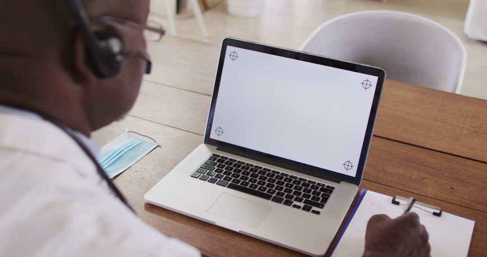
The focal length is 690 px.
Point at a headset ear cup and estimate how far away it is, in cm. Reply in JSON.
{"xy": [107, 54], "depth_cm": 95.0}
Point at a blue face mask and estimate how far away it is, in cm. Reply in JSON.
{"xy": [123, 153], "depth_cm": 138.3}
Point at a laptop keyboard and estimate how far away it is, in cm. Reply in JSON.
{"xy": [265, 183], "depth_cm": 129.8}
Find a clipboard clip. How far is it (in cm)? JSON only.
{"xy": [419, 203], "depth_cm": 126.9}
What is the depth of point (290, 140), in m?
1.348
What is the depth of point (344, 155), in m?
1.311
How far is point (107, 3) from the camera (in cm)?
97.2
